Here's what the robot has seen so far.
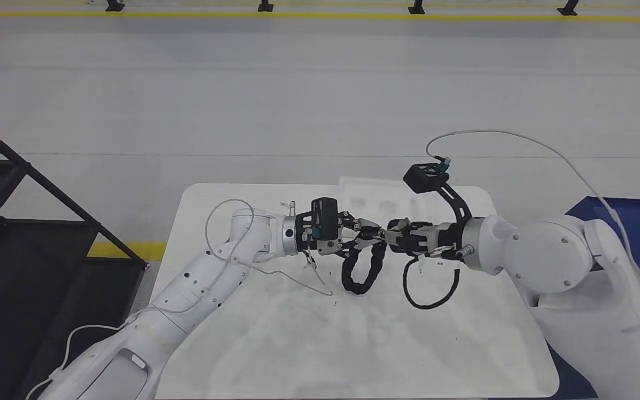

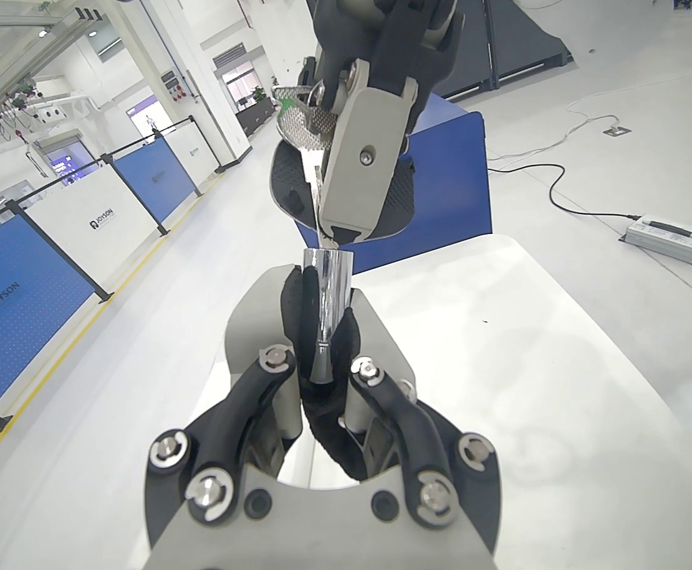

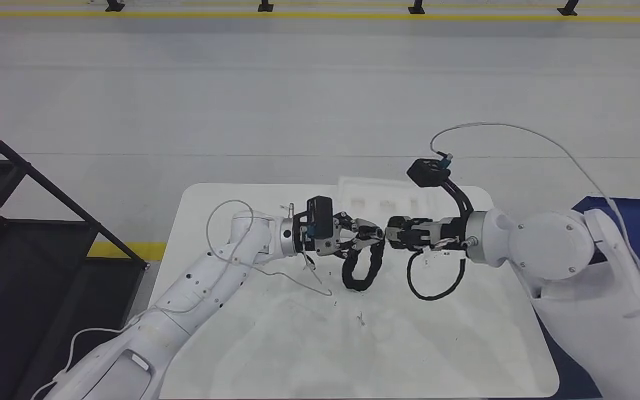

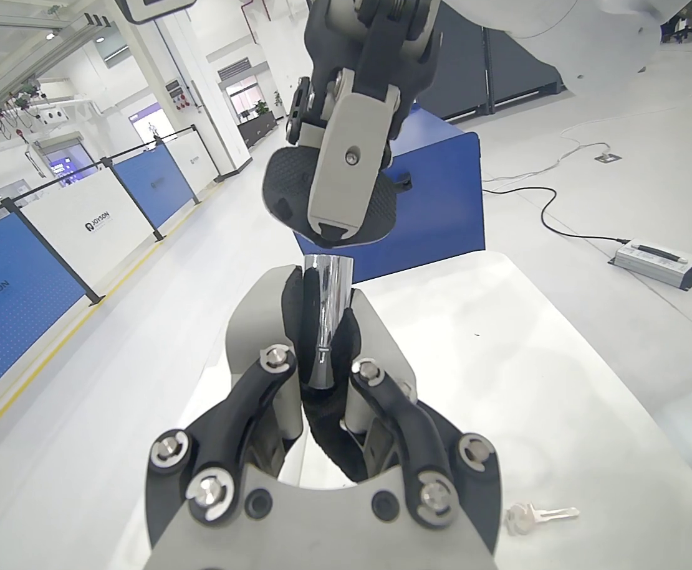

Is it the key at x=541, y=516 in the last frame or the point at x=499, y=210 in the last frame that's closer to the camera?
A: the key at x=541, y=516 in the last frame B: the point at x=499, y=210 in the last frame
A: the key at x=541, y=516 in the last frame
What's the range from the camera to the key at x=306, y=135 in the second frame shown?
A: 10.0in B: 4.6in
B: 4.6in
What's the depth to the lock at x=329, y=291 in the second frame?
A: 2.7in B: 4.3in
B: 4.3in
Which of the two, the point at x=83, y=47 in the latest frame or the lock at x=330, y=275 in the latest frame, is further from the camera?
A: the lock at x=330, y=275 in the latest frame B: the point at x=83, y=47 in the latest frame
B: the point at x=83, y=47 in the latest frame
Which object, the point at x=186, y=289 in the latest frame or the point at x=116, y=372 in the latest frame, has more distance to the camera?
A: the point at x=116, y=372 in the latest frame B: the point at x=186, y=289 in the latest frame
B: the point at x=186, y=289 in the latest frame
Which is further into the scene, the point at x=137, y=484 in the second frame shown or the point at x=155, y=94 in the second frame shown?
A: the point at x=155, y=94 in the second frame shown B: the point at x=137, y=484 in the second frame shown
A: the point at x=155, y=94 in the second frame shown
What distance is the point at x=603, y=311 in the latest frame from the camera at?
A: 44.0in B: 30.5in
A: 44.0in
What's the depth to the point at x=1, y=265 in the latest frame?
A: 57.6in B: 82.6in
B: 82.6in
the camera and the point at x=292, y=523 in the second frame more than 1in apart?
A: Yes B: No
A: Yes
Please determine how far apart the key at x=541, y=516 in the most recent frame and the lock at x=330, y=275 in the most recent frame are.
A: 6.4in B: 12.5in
B: 12.5in
